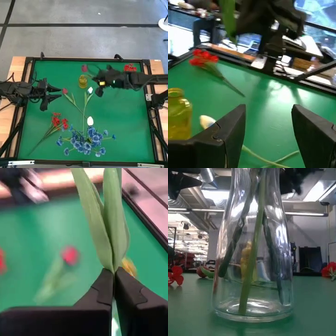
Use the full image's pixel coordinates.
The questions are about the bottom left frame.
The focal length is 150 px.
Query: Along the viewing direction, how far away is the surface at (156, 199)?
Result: 1.927 m.
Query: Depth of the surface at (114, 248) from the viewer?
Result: 0.100 m.
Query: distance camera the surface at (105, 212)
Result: 0.100 m.
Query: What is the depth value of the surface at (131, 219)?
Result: 0.496 m.
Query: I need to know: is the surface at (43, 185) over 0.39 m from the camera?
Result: Yes.
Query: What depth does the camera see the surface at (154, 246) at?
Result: 0.429 m.
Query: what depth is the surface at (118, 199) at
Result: 0.099 m.
